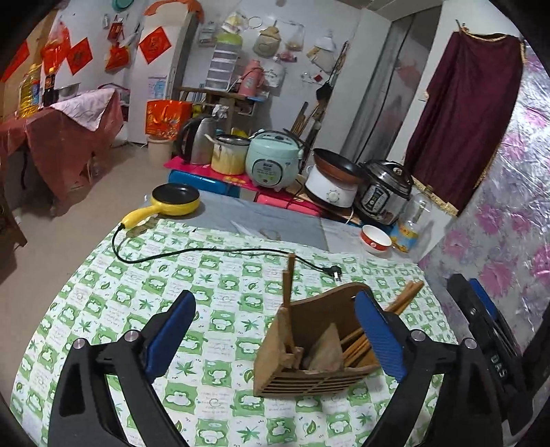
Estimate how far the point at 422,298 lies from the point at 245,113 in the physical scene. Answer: 195.4 centimetres
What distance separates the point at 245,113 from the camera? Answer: 174.3 centimetres
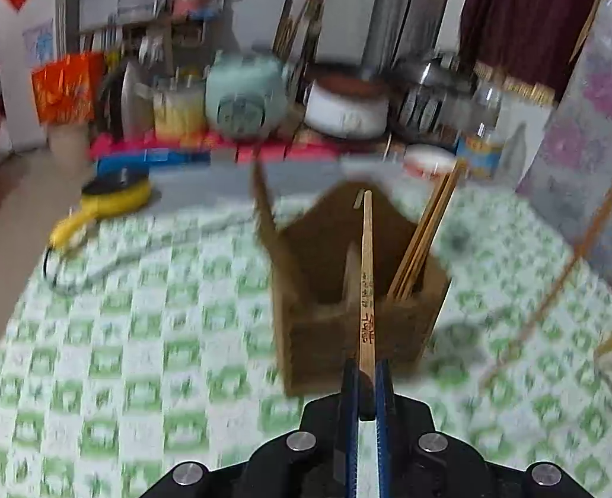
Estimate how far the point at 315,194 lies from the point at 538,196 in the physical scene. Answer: 53.7 centimetres
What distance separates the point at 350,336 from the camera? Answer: 30.2 centimetres
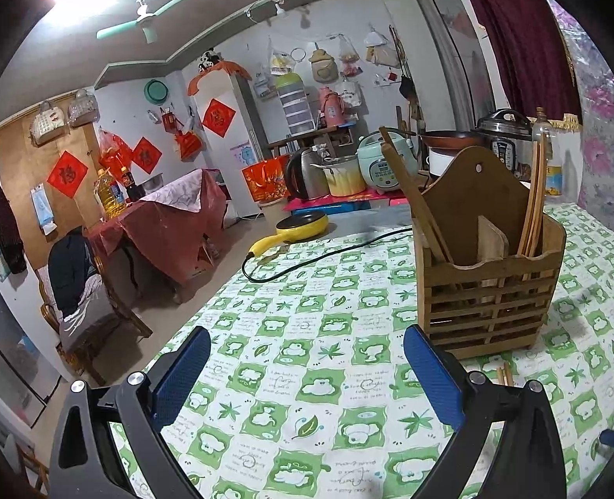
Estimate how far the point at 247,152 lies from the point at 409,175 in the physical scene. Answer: 240.9 centimetres
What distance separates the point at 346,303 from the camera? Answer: 33.3 centimetres
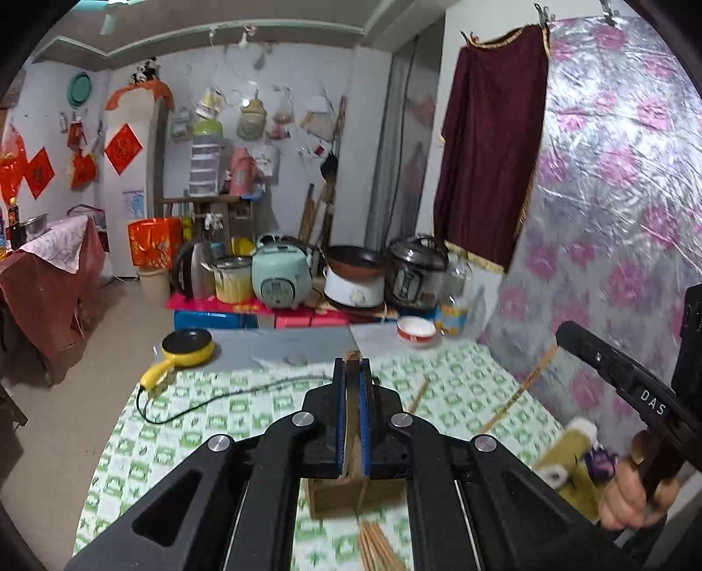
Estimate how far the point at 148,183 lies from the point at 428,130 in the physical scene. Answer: 249.8 centimetres
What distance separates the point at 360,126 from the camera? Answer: 191.1 centimetres
